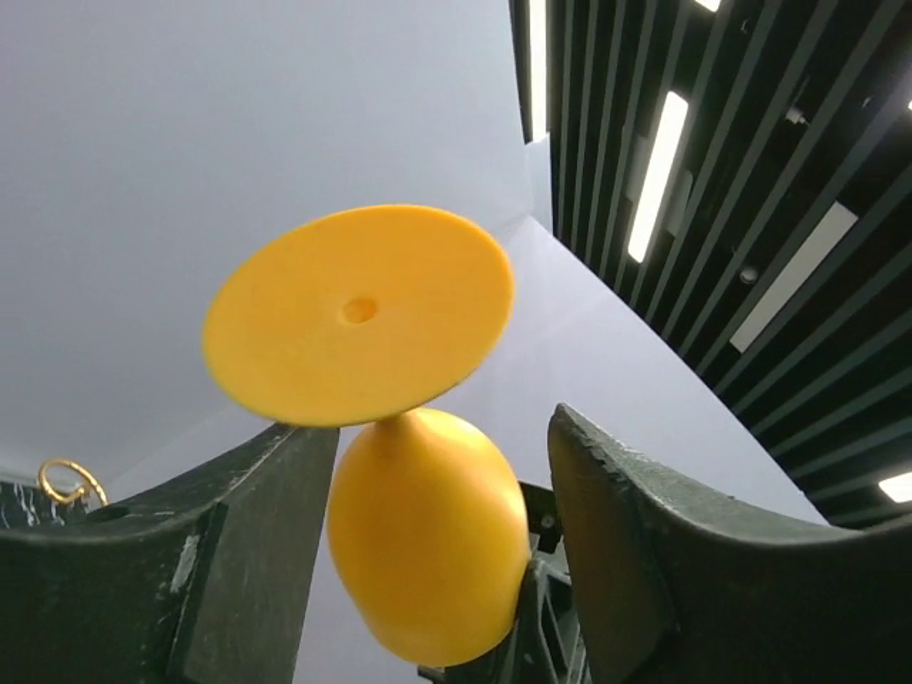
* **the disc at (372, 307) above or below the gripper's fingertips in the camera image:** above
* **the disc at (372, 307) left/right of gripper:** left
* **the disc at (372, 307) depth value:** 12.2 centimeters
